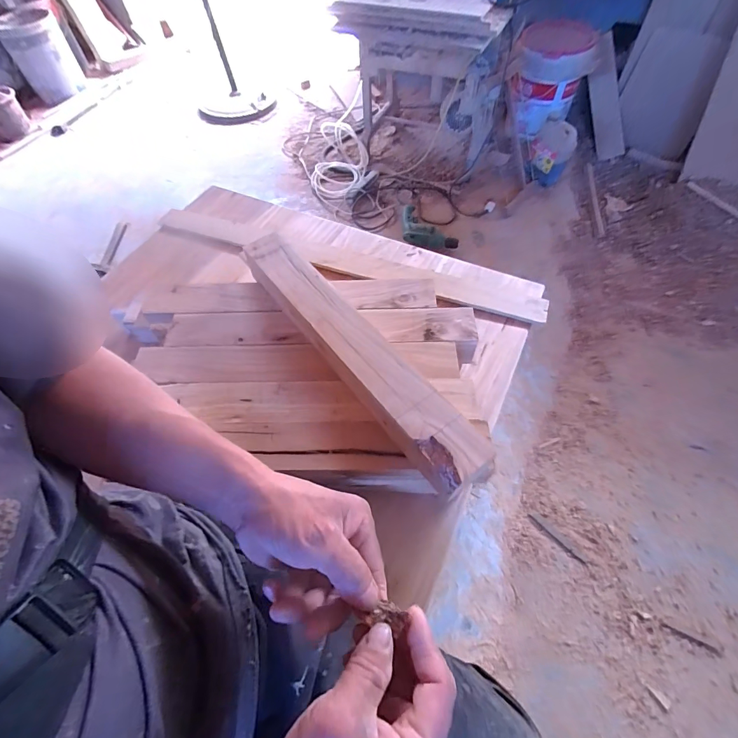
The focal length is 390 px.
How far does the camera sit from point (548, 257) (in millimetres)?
1547

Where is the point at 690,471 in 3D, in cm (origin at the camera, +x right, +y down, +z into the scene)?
(91.4, 29.2, 110.7)

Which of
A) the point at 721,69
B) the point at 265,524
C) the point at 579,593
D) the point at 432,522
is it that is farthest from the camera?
the point at 721,69

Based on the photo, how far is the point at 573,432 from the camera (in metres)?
1.184

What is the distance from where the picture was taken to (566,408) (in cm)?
123.4

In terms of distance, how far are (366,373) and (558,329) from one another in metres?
1.174

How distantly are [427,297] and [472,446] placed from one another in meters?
0.260

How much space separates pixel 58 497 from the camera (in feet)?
0.891

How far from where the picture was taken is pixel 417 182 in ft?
5.898

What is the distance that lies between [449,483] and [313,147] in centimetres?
222.7

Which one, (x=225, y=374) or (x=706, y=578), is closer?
(x=225, y=374)

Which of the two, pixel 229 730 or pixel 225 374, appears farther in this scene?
pixel 225 374

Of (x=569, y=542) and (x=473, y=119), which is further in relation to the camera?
(x=473, y=119)

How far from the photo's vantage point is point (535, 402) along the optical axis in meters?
1.203

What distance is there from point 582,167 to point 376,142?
105.2cm

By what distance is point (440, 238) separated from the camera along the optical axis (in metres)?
1.545

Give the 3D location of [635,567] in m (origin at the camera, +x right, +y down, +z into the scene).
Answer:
(0.673, 0.501, 0.983)

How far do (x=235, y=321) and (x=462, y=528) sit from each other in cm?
75.7

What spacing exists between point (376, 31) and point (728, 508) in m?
1.778

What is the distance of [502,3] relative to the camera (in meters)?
1.206

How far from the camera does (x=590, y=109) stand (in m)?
1.855

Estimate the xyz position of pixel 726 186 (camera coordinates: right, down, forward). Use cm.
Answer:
(146.3, -74.8, 159.3)

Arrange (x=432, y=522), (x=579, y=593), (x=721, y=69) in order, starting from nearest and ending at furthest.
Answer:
(x=432, y=522)
(x=579, y=593)
(x=721, y=69)
